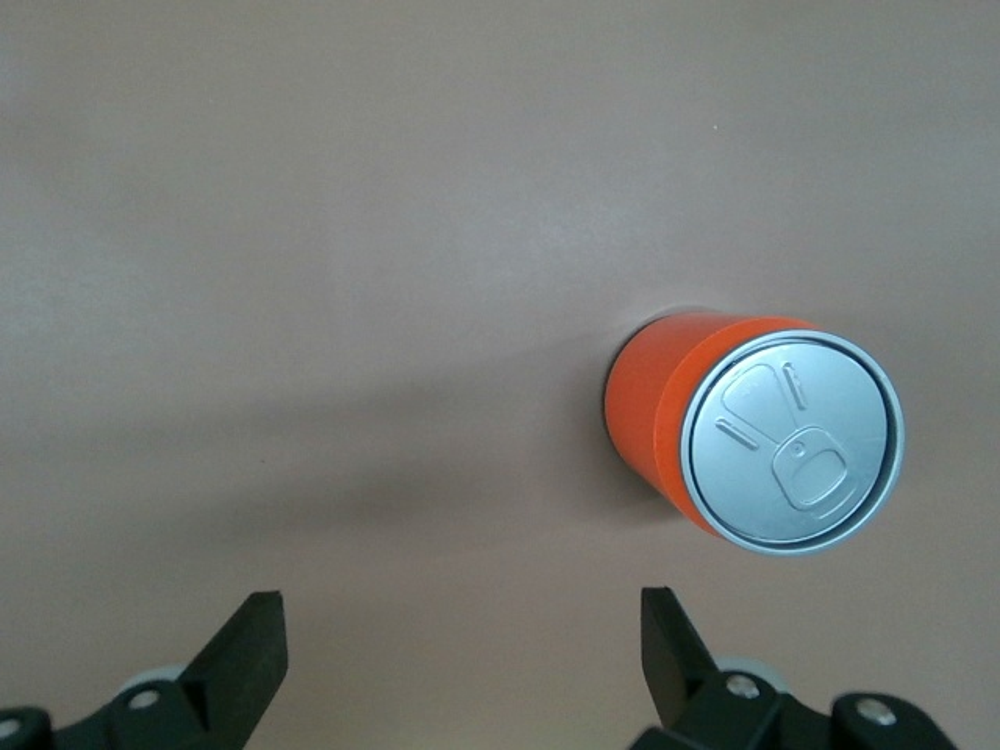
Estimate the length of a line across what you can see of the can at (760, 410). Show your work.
Real span ≈ 16.7 cm
Opposite edges: (704, 529), (803, 320)
Apparent span = √((803 − 704)² + (529 − 320)²) = 231 px
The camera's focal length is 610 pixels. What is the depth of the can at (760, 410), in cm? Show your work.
Distance from the camera = focal length × real span / apparent span = 610 × 16.7 / 231 = 44.1 cm
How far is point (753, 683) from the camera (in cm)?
10.2
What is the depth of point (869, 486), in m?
0.45
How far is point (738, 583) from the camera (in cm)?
66.5
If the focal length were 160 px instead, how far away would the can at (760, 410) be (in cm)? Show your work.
Distance from the camera = focal length × real span / apparent span = 160 × 16.7 / 231 = 11.6 cm
